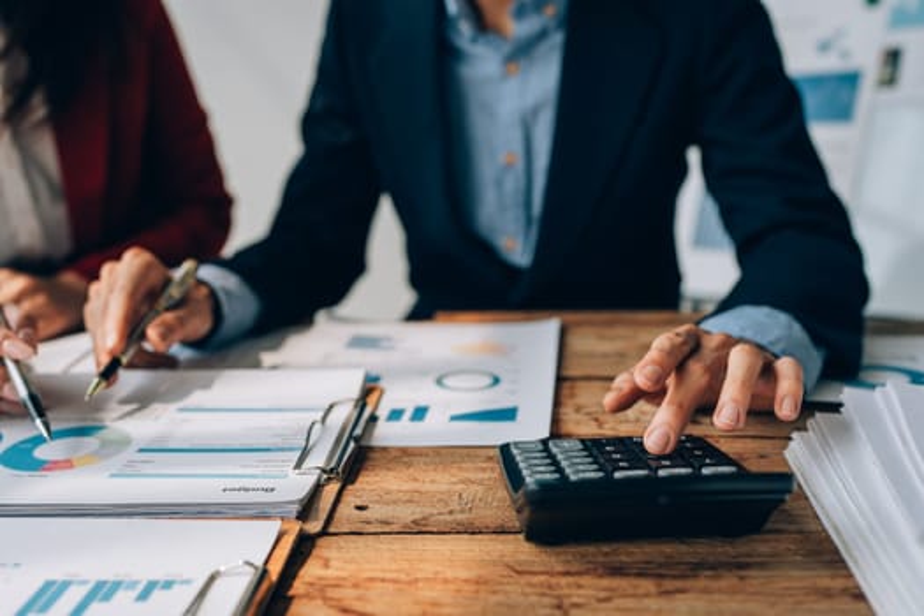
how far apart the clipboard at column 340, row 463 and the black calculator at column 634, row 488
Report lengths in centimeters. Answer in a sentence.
I get 16.2 centimetres.

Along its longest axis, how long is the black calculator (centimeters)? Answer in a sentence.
I'd say 13.2 centimetres.

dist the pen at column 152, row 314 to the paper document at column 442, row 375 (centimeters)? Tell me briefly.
roughly 20.7 centimetres

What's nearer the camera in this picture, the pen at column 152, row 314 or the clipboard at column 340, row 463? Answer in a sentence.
That's the clipboard.

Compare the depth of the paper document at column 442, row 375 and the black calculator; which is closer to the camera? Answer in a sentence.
It's the black calculator.

